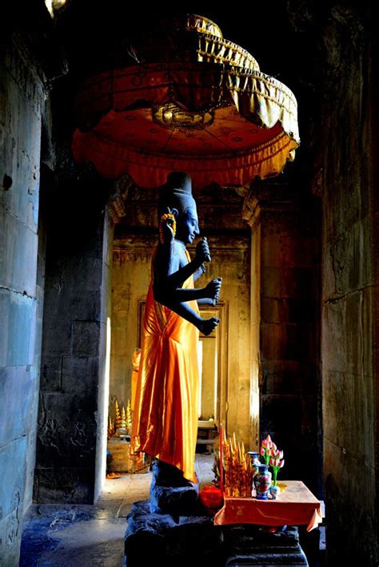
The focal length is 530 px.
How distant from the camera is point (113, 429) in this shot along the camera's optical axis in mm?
10578

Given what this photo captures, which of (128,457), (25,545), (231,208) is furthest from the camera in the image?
(231,208)

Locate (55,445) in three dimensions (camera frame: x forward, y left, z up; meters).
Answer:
(7.53, 1.90, -2.29)

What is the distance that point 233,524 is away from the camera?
16.1 ft

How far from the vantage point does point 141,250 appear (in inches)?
455

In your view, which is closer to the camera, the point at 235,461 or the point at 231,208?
the point at 235,461

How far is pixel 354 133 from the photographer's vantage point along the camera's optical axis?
364 centimetres

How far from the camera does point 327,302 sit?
417 cm

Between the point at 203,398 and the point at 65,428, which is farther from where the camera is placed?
the point at 203,398

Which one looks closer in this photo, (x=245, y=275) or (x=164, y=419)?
(x=164, y=419)

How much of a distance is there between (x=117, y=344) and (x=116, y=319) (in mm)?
557

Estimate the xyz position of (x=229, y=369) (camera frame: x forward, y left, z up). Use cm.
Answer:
(1163, -88, -188)

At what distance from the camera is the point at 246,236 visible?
11.3 metres

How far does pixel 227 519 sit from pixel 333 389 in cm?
181

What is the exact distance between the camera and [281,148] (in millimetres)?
5992

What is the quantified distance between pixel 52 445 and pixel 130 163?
13.4 ft

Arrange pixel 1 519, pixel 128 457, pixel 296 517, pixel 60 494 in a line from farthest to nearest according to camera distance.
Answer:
pixel 128 457
pixel 60 494
pixel 296 517
pixel 1 519

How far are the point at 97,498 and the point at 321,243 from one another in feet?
16.4

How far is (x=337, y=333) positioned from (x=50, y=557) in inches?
153

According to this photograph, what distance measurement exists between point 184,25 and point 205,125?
141 cm

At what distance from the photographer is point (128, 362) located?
11.6 meters

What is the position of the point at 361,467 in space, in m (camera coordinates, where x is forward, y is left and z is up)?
(3.39, -1.09, -1.18)

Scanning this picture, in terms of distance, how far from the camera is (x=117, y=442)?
945 centimetres
